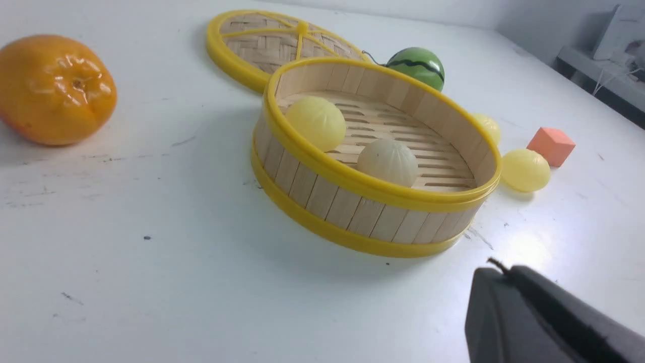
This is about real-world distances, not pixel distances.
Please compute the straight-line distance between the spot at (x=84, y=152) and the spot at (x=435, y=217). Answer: 274 millimeters
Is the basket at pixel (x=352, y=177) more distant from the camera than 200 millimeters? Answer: yes
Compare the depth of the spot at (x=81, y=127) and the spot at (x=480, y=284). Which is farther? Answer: the spot at (x=81, y=127)
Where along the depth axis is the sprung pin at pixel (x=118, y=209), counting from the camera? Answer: I can't see the sprung pin here.
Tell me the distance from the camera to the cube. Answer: 569 millimeters
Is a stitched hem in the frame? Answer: no
